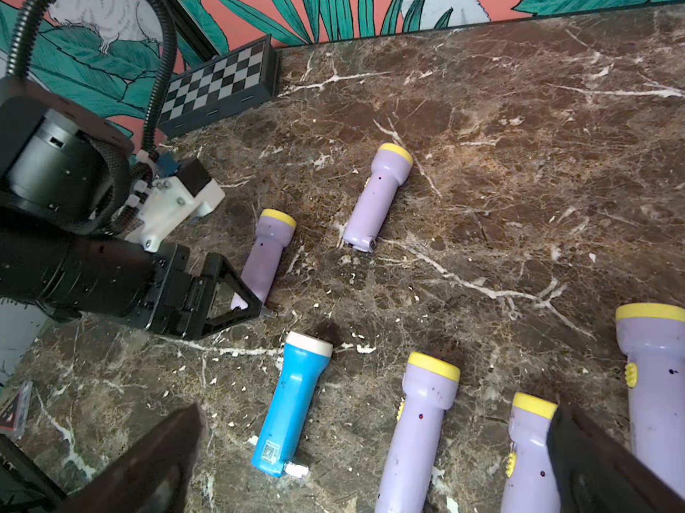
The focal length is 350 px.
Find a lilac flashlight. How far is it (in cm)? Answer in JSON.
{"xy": [393, 160], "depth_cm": 41.1}
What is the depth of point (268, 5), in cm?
65.8
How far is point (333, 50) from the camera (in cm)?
63.0
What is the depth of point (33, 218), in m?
0.228
